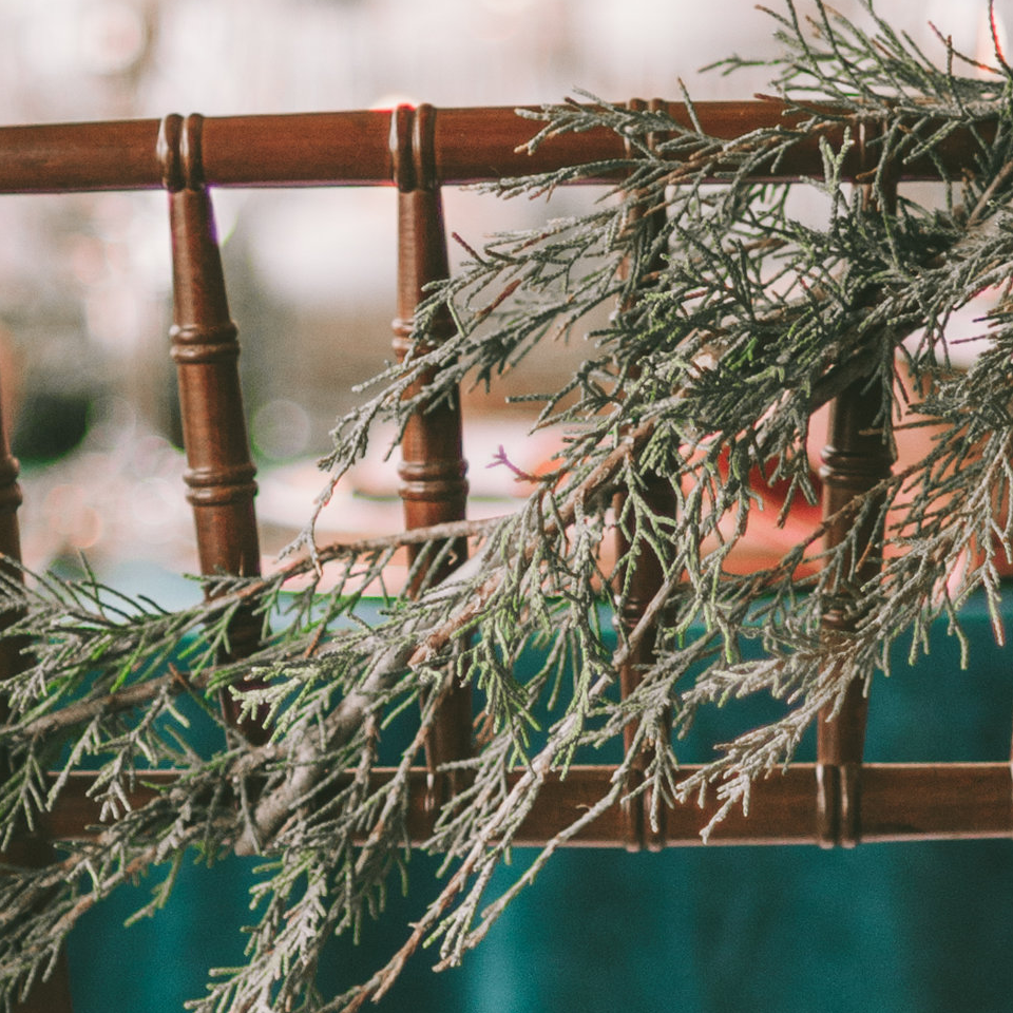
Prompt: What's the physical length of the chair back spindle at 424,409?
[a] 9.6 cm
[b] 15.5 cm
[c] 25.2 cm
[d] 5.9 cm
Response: b

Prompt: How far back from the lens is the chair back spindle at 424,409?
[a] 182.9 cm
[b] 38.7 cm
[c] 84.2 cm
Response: c

